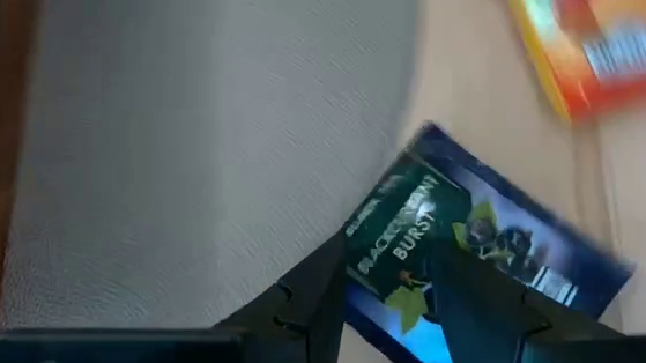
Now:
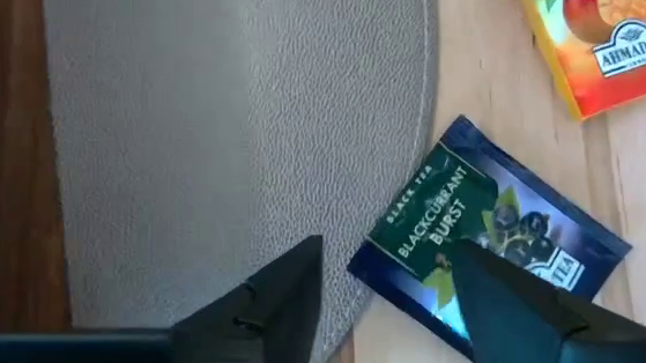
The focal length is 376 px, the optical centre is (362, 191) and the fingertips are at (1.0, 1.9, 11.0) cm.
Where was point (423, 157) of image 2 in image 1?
[388, 166]
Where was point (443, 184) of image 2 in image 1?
[409, 194]
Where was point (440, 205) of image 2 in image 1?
[406, 216]
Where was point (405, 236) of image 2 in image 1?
[365, 250]
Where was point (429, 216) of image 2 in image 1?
[392, 229]
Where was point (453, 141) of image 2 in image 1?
[421, 148]
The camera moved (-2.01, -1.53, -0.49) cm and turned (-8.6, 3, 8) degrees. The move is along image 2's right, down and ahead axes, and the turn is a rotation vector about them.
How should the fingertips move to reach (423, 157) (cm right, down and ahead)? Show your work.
Match in image 1: (388, 166)
Lens distortion: small
With the camera's turn undone = (388, 166) rotated by (8.6, -3, -8) degrees = (361, 106)
Disparity in x = 361 - 423 = -62 px
Pixels from centre = 361 - 362 = -1 px
Depth = (focal length × move right - pixels from centre × move ahead) / disparity = (376 × (-2.01) - (-1) × (-0.49)) / (-62) = (-755.76 - 0.49) / (-62) = -756.25 / (-62) = 12.2 cm
Right of the camera = (x - centre x) × depth / focal length = (423 - 362) × 12.2 / 376 = 2.0 cm
Down from the camera = (y - centre y) × depth / focal length = (157 - 191) × 12.2 / 376 = -1.1 cm
Offset = (right, down, depth) - fingertips = (2.0, -1.1, 12.2) - (1.0, 1.9, 11.0) = (1.0, -3.0, 1.2) cm
Between the fingers? no
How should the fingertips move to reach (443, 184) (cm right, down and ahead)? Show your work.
Match in image 1: (409, 194)
Lens distortion: small
With the camera's turn undone = (409, 194) rotated by (8.6, -3, -8) degrees = (386, 132)
Disparity in x = 386 - 443 = -57 px
Pixels from centre = 386 - 362 = 24 px
Depth = (focal length × move right - pixels from centre × move ahead) / disparity = (376 × (-2.01) - 24 × (-0.49)) / (-57) = (-755.76 - (-11.76)) / (-57) = -744 / (-57) = 13.1 cm
Right of the camera = (x - centre x) × depth / focal length = (443 - 362) × 13.1 / 376 = 2.8 cm
Down from the camera = (y - centre y) × depth / focal length = (184 - 191) × 13.1 / 376 = -0.2 cm
Offset = (right, down, depth) - fingertips = (2.8, -0.2, 13.1) - (1.0, 1.9, 11.0) = (1.8, -2.1, 2.1) cm
Between the fingers? no
